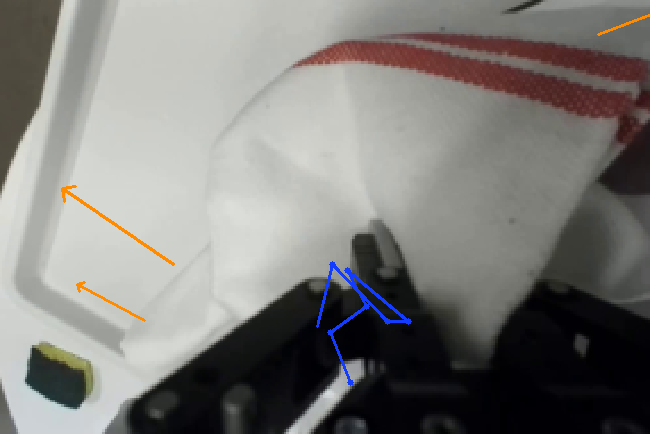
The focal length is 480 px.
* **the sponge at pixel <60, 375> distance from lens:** 474 mm
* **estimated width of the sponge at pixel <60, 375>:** 73 mm
